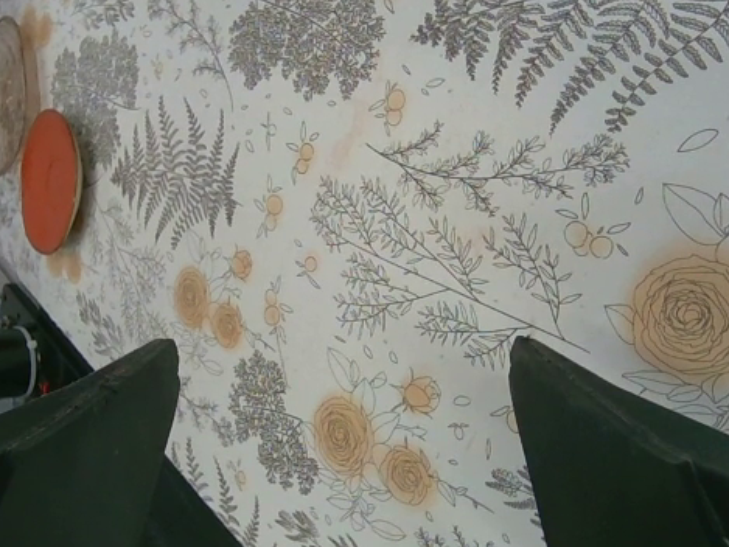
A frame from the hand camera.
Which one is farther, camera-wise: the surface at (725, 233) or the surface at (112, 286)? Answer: surface at (112, 286)
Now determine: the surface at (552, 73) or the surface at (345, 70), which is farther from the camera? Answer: surface at (345, 70)
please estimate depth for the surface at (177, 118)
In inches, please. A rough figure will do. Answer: 16
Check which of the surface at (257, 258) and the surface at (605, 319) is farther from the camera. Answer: surface at (257, 258)
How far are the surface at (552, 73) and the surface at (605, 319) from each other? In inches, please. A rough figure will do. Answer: 4
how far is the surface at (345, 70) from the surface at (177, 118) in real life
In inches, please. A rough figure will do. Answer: 6
